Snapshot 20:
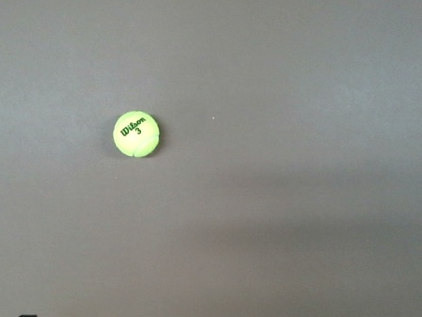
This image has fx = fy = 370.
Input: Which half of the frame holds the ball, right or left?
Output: Left.
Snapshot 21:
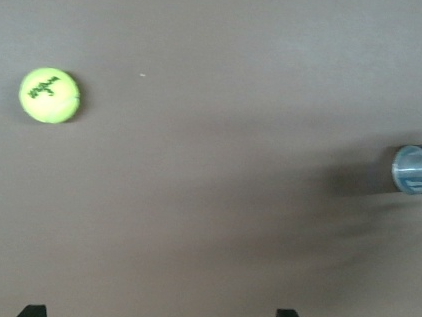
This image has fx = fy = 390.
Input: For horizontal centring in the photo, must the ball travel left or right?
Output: Right.
